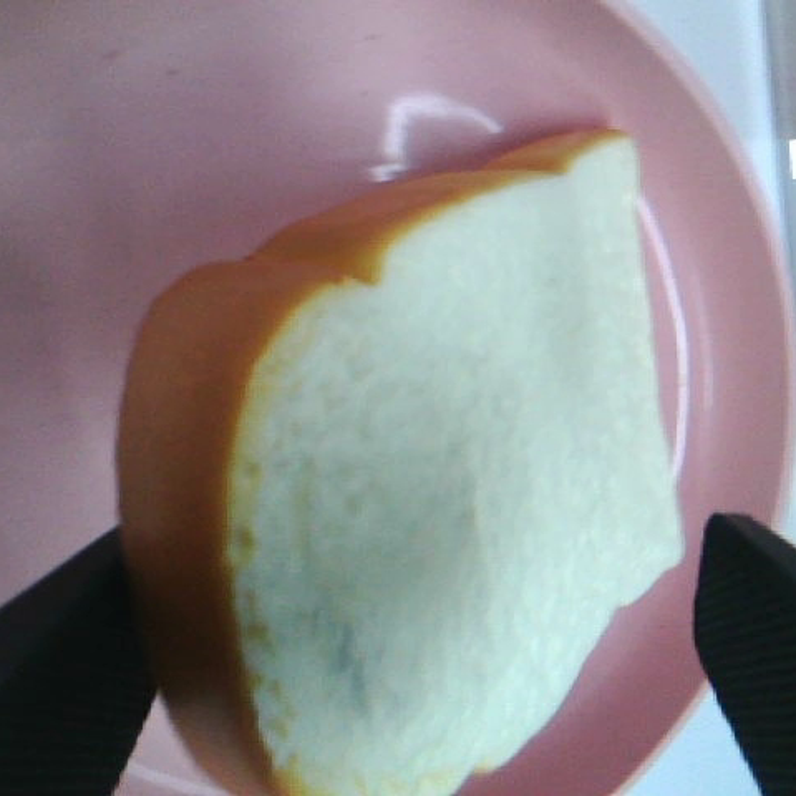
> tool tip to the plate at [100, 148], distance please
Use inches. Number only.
4
